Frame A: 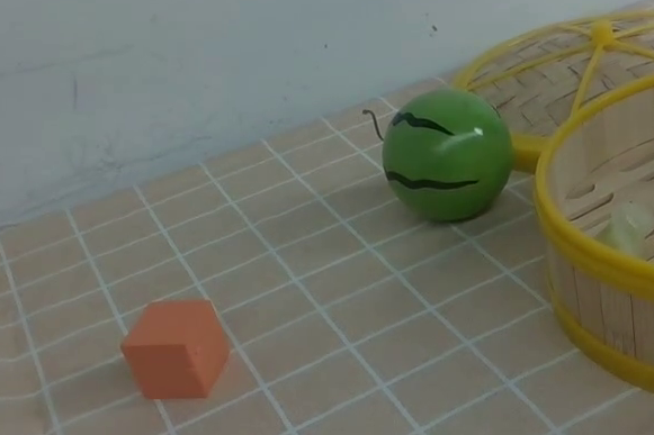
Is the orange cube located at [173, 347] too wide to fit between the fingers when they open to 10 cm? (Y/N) N
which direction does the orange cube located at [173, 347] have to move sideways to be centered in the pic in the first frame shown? right
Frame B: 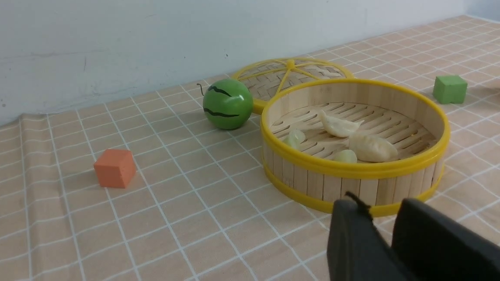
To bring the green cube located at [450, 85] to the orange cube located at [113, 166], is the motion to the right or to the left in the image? left
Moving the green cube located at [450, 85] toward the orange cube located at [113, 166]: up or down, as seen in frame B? down
